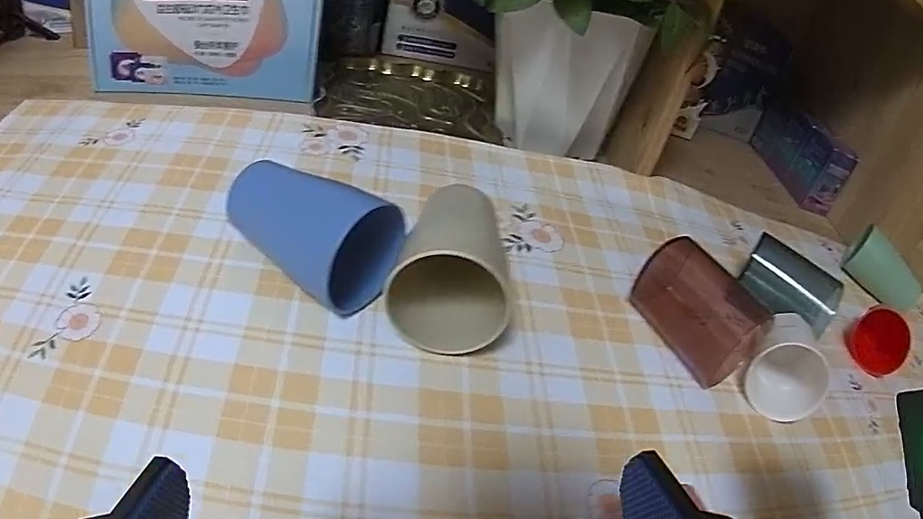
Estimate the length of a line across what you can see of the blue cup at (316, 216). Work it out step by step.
Actual span ≈ 6.2 cm
Opposite edges: (288, 275), (334, 180)
Span in the image = √((334 − 288)² + (275 − 180)²) = 106 px
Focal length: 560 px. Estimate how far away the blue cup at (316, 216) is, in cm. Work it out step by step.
Depth = focal length × actual span ÷ span in the image = 560 × 6.2 ÷ 106 = 32.8 cm
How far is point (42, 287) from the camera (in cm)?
32.0
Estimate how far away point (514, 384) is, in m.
0.333
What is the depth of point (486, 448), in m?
0.298
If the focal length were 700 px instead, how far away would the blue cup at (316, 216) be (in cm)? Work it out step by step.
Depth = focal length × actual span ÷ span in the image = 700 × 6.2 ÷ 106 = 40.9 cm
